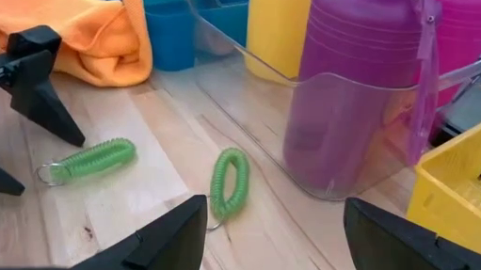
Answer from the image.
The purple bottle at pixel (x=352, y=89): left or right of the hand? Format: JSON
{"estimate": "right"}
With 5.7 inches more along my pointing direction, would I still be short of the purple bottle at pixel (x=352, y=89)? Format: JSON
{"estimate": false}
